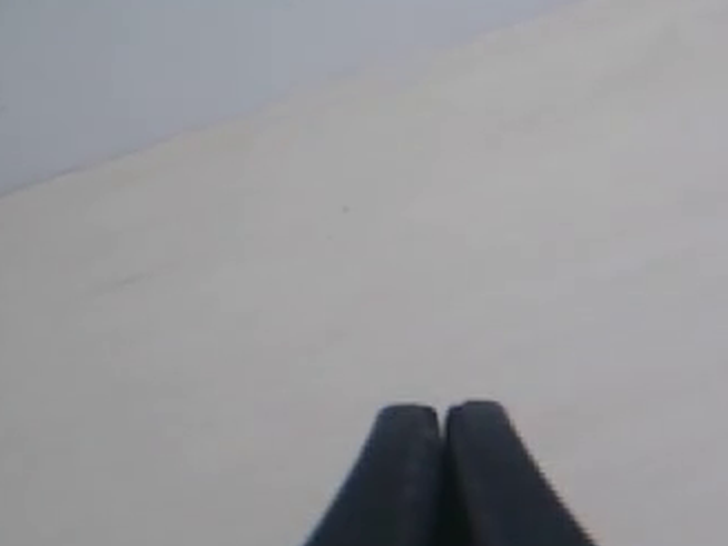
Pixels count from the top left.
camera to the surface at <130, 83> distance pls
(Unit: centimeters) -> I'd say 68.2 cm.
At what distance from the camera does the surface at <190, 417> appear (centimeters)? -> The camera is 49.5 cm from the surface at <190, 417>.
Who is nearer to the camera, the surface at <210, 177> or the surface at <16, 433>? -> Closer: the surface at <16, 433>
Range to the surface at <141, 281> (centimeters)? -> About 58.4 cm from the camera.
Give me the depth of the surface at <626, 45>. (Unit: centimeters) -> 65.8 cm or so.
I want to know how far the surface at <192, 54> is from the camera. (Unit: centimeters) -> Around 68.0 cm.
